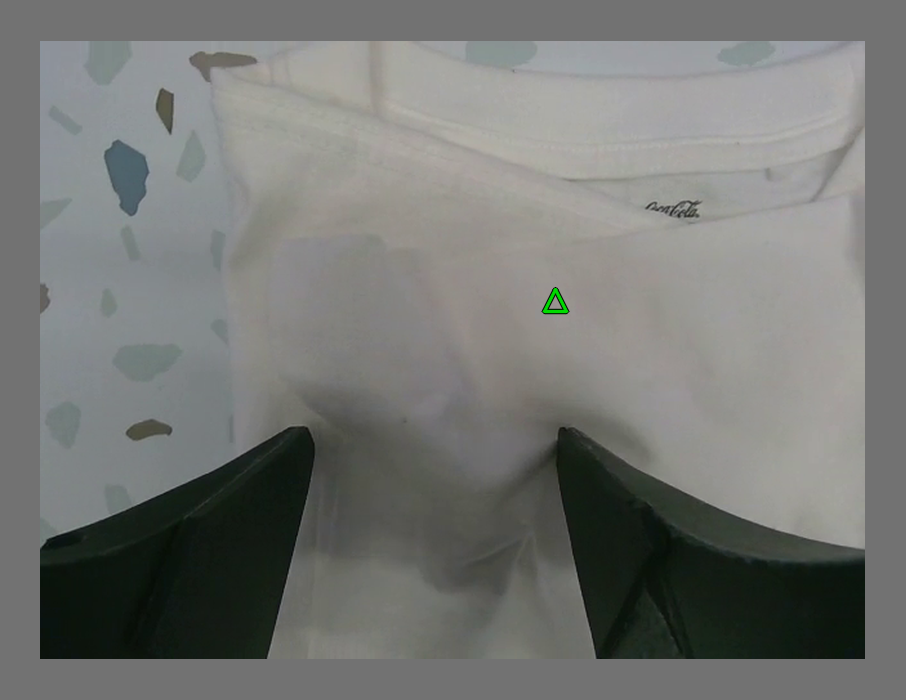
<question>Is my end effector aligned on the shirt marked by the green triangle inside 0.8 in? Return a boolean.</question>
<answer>False</answer>
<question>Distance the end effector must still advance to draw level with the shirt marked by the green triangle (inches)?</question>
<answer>Around 1.0 in</answer>
